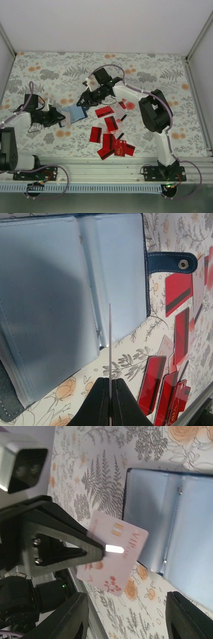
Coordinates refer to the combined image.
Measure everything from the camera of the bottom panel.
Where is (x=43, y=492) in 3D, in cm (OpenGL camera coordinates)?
(-18.6, 12.1, -58.8)

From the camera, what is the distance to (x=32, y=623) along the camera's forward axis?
0.383 metres

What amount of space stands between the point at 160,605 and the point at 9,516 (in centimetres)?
17.2

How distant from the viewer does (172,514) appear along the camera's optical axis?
166 mm

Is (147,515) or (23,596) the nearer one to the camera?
(147,515)

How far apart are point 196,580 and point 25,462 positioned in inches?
6.68

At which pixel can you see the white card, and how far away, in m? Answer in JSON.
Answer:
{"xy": [114, 559], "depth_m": 0.187}

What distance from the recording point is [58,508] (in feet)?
0.678

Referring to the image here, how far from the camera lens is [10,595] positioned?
14.14 inches

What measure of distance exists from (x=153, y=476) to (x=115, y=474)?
89mm

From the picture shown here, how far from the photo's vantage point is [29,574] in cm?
19.9

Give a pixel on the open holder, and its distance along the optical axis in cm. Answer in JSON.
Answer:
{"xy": [211, 541], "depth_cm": 13.3}

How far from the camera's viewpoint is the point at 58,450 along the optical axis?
1.455 ft

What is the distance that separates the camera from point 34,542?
0.185m

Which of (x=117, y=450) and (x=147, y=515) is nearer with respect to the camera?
(x=147, y=515)

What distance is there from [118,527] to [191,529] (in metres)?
0.063

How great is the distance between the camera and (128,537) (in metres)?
0.173

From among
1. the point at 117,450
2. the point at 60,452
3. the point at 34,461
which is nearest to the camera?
the point at 34,461

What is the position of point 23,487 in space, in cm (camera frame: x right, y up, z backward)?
(-7.4, 4.1, -18.0)
